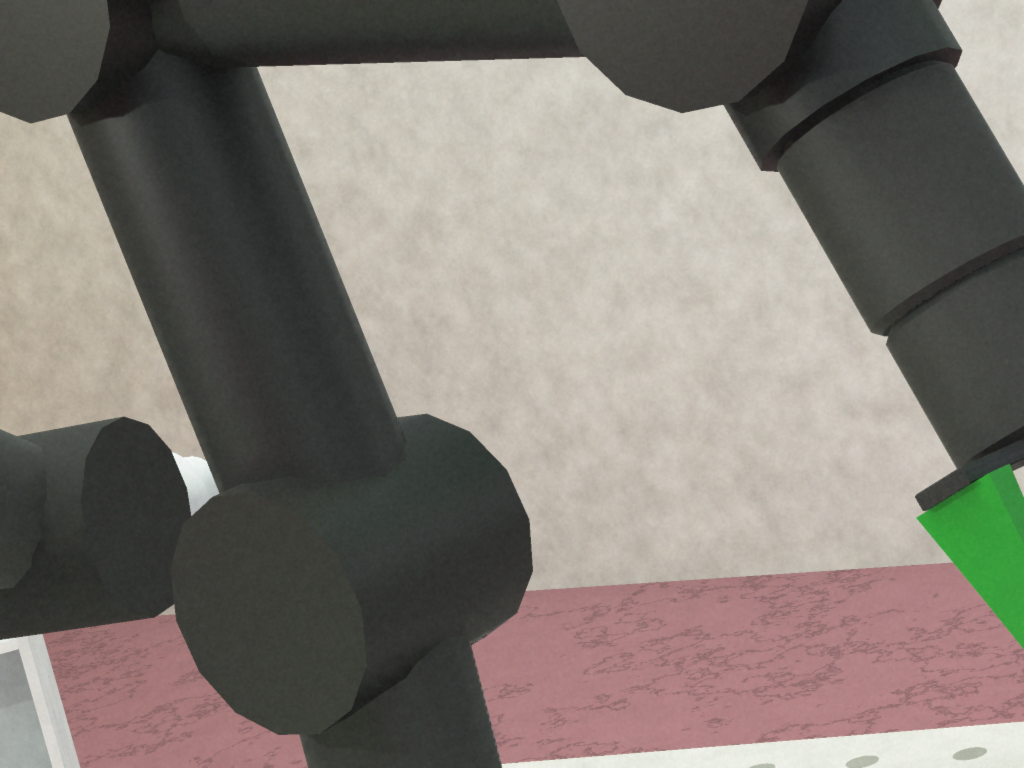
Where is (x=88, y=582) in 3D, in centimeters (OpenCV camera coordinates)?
(-21.8, 10.2, 127.6)

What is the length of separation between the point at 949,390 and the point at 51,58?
37.3 centimetres

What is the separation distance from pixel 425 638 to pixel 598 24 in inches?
10.52

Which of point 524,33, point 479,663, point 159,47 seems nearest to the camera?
point 524,33

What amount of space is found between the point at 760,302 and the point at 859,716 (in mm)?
950

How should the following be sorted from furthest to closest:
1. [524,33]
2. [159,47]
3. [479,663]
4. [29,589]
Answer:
[479,663] → [29,589] → [159,47] → [524,33]

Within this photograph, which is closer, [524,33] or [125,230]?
[524,33]

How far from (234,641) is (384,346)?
3707 millimetres

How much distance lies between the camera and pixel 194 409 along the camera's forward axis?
978 millimetres

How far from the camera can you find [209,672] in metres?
0.988

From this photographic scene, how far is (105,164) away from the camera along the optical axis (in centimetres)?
96.9

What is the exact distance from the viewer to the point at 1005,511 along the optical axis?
75.6 cm

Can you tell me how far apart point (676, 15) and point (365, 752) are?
13.12 inches

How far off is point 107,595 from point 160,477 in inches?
3.38

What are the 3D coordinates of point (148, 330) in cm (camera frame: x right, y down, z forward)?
(-73.5, -10.8, 500.6)

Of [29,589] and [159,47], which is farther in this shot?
[29,589]

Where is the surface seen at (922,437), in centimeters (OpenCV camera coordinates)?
(67.8, 8.8, 408.9)

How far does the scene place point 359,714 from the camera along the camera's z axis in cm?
97.3

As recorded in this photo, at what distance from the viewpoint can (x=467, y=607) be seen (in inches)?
38.72

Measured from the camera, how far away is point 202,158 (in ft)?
3.139

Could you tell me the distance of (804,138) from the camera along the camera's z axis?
80.8cm

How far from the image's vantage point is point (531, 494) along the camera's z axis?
15.006 feet

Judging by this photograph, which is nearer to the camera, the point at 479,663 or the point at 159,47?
the point at 159,47
